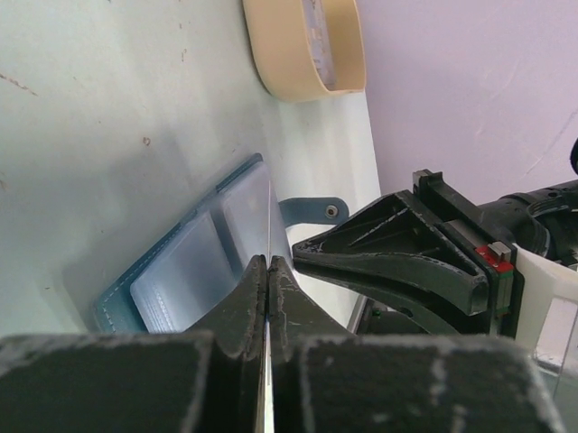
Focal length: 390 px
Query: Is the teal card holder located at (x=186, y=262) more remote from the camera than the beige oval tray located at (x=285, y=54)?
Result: no
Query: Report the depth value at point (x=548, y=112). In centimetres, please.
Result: Around 61.5 cm.
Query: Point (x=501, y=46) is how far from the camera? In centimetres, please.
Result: I'd say 60.3 cm.
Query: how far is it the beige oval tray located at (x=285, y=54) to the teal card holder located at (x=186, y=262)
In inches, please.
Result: It comes to 6.1 in.
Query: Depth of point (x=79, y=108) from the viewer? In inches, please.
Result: Somewhere near 5.4 in.
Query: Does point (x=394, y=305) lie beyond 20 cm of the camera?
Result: yes
